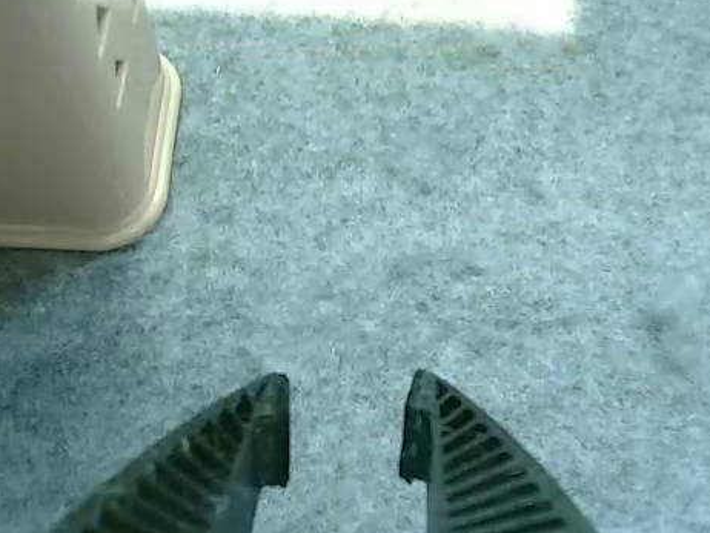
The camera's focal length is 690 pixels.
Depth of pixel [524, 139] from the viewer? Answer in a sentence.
I'd estimate 22 centimeters.

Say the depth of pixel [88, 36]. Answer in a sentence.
I'd estimate 14 centimeters.

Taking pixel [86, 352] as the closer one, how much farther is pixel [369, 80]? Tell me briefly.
Roughly 5 centimeters farther from the camera.

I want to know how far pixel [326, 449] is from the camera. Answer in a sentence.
Pixel [326, 449] sits about 17 centimeters away.

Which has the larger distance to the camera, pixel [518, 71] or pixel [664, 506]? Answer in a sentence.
It's pixel [518, 71].

